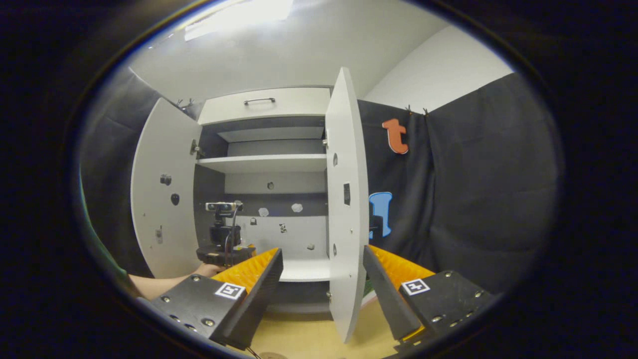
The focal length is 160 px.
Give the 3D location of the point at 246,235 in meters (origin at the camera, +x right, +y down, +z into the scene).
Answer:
(-0.358, 0.287, 0.687)

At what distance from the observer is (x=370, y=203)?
2.787ft

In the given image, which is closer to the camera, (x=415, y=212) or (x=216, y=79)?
(x=415, y=212)

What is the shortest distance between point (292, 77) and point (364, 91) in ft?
3.918

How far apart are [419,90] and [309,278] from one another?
1884 millimetres

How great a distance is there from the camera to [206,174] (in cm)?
51.7

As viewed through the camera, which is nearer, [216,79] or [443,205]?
[443,205]

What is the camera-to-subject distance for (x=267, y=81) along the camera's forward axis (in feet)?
5.716

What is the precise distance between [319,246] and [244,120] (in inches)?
27.28

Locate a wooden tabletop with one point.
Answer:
[299,339]

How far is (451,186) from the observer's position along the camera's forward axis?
762mm

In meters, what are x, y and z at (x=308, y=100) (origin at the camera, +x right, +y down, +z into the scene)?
(-0.040, -0.331, 0.496)

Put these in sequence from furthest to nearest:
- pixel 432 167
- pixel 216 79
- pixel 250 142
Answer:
1. pixel 216 79
2. pixel 432 167
3. pixel 250 142

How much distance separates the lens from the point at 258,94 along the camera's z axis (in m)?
0.480

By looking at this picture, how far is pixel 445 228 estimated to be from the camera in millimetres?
750

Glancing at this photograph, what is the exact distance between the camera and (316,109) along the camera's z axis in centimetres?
49.4

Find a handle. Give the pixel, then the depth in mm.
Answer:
[258,101], 475 mm

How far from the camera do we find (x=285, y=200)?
2.403 feet

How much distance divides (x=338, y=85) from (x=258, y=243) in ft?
2.553
